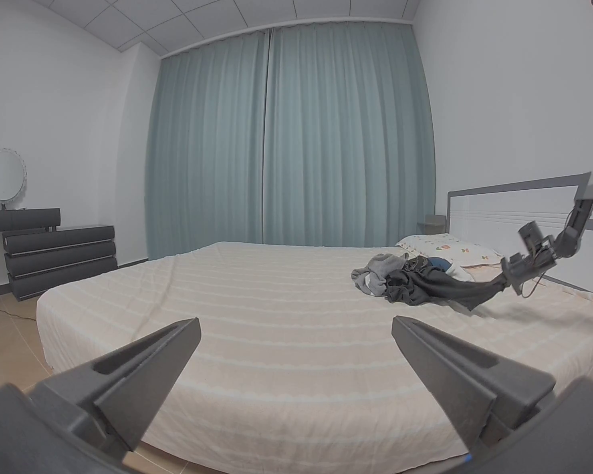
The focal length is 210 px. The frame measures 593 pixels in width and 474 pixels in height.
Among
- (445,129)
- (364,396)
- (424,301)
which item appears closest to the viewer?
(364,396)

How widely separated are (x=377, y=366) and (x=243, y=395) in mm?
255

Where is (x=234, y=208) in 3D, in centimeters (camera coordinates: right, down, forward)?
(-63.7, -28.5, 205.2)

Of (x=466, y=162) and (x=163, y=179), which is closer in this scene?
(x=466, y=162)

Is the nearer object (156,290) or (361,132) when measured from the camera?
(156,290)

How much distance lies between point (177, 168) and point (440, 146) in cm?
278.2

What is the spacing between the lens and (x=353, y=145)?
70.58 inches

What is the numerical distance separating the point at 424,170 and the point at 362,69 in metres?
1.210

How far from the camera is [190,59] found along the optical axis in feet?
6.394

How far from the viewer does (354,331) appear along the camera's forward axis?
48.7 cm

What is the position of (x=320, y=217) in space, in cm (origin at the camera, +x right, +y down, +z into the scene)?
(22.3, -18.5, 192.4)

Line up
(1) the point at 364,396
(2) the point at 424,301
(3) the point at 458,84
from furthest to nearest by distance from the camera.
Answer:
(3) the point at 458,84 → (2) the point at 424,301 → (1) the point at 364,396

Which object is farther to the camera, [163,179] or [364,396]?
[163,179]

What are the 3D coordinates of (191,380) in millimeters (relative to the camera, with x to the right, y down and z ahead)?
(-189, 266, 312)

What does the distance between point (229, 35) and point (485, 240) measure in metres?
3.303

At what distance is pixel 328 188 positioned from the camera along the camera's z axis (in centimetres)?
188.2

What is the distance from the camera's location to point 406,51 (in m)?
1.546

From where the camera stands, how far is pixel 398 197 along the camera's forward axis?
1.811 meters

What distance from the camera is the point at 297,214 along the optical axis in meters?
1.956

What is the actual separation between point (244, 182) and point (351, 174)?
1059 mm

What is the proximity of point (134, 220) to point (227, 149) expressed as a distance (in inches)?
58.12

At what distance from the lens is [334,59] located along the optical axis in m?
1.697

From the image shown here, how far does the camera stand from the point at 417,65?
5.093 ft
